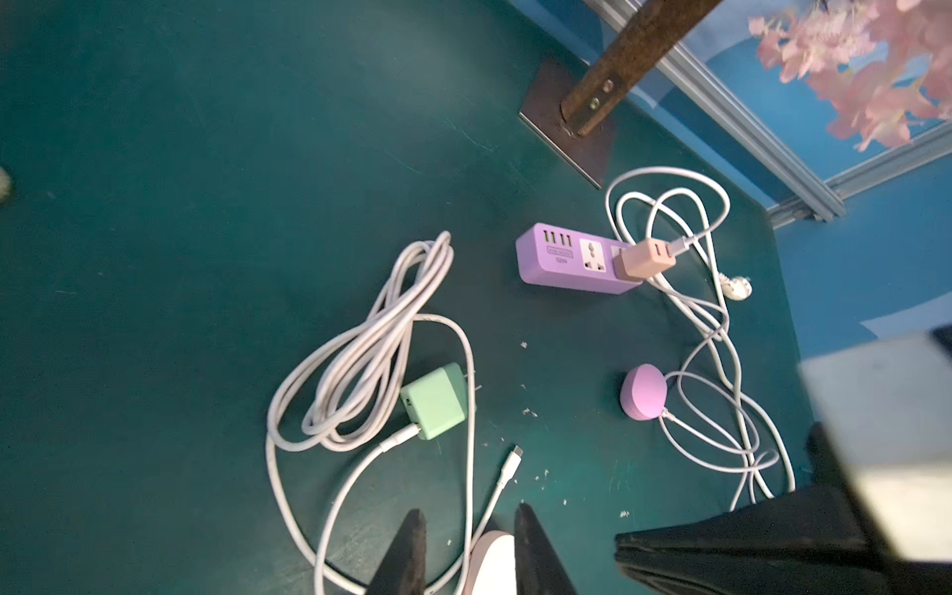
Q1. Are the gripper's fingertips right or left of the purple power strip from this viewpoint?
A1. Left.

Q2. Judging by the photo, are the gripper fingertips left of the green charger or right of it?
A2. Right.

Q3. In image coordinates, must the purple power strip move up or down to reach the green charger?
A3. Down.

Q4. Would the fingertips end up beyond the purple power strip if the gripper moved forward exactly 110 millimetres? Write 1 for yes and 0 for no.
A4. 0

